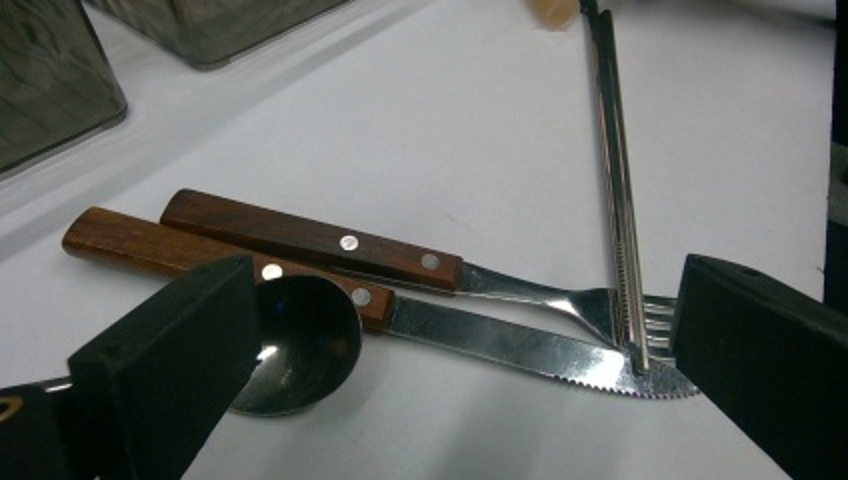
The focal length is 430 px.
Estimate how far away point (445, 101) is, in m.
0.21
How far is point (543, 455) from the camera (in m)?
0.12
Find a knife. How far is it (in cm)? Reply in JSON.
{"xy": [107, 235], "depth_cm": 12.7}
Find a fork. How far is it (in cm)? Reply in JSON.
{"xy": [279, 235], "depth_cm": 13.8}
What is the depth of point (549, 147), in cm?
19.8
